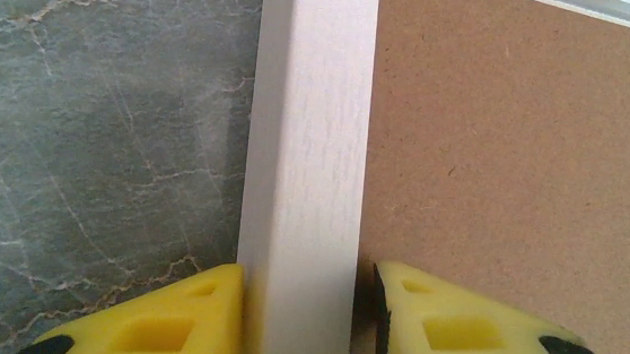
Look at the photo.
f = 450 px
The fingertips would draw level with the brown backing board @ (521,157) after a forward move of 0.037m.
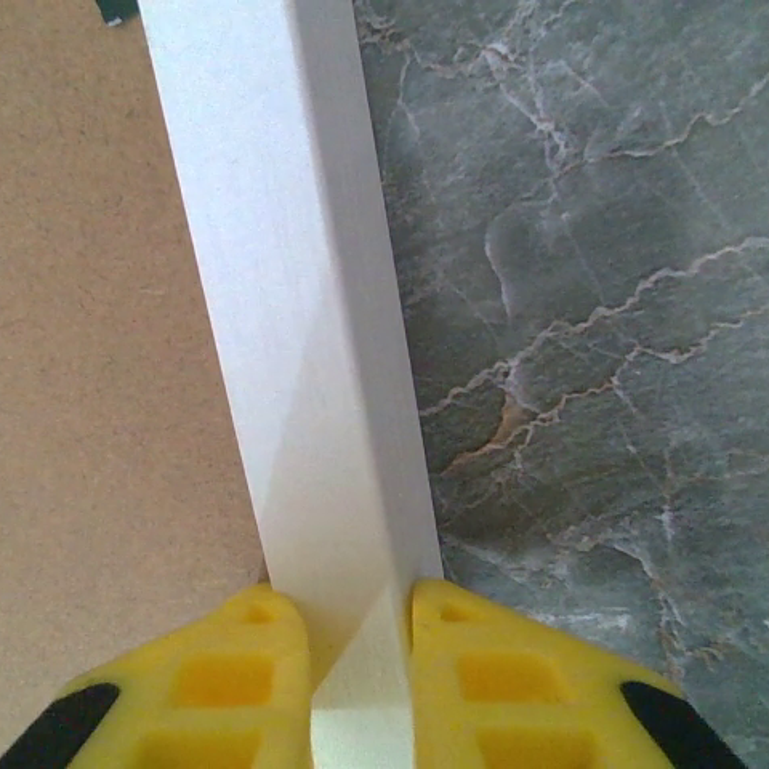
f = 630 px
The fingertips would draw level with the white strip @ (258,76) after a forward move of 0.012m.
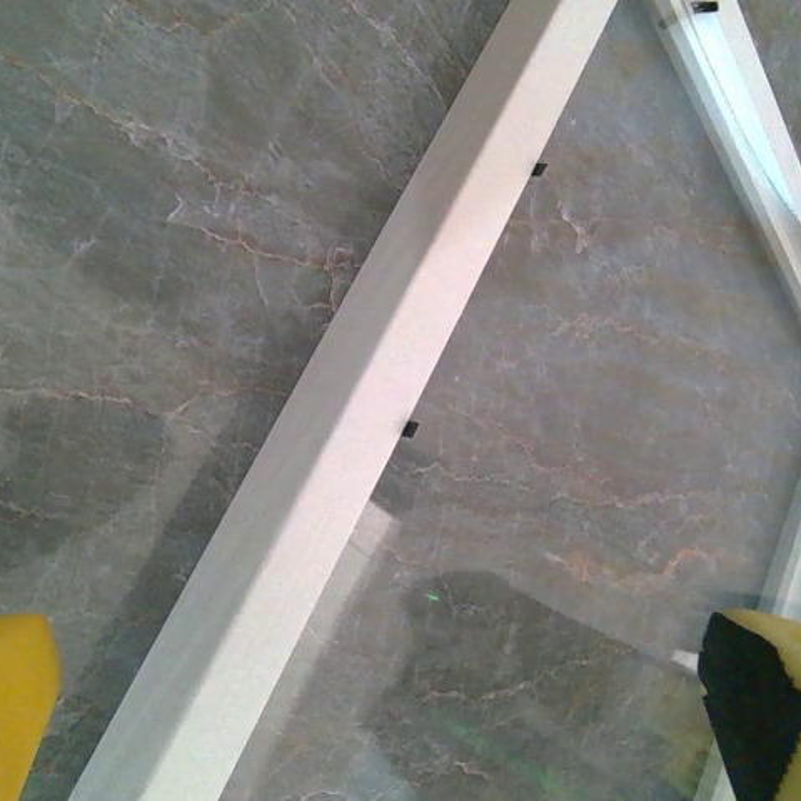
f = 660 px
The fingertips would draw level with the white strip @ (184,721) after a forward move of 0.025m.
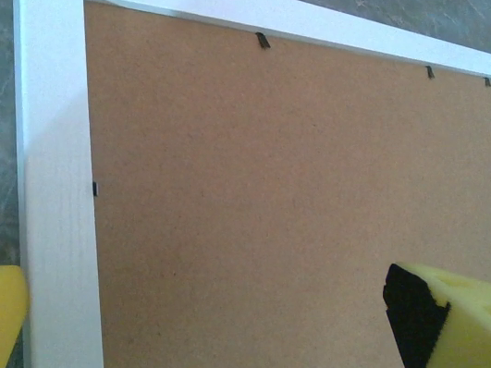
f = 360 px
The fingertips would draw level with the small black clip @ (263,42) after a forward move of 0.108m.
